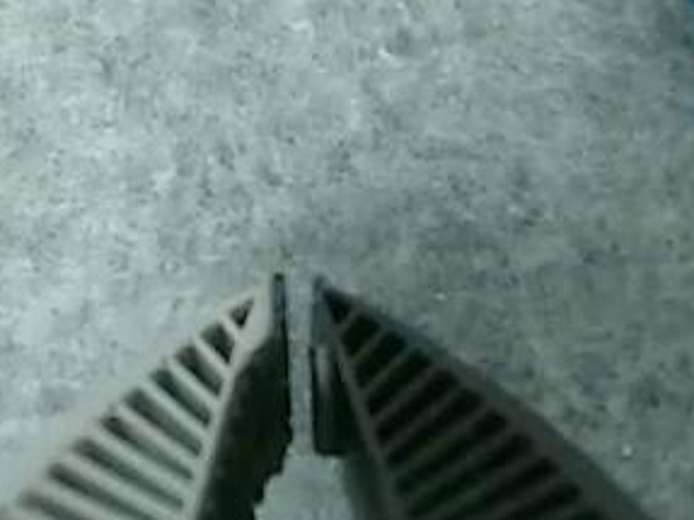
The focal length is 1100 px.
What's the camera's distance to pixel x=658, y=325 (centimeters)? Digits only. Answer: 14.2
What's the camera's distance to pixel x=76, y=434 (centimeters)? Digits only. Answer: 10.2
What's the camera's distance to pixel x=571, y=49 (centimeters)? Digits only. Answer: 14.6
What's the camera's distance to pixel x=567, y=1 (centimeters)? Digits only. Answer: 14.7
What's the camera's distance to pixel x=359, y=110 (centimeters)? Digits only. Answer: 14.6
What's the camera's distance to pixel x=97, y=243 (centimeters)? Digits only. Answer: 14.6
